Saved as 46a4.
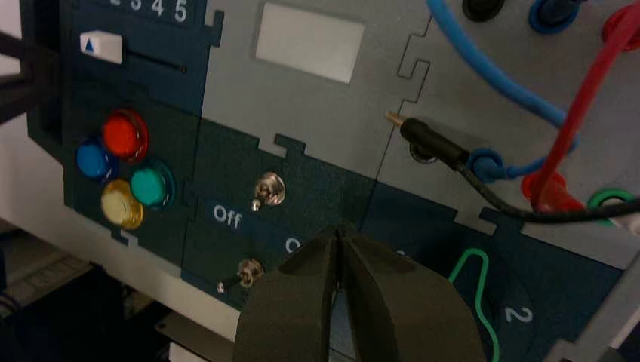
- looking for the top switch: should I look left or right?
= left
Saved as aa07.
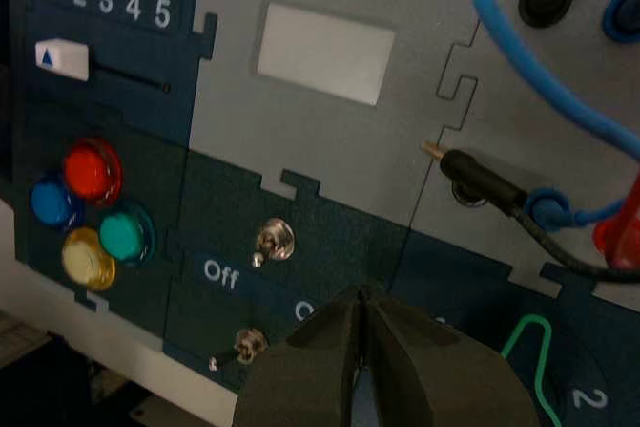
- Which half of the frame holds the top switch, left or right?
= left
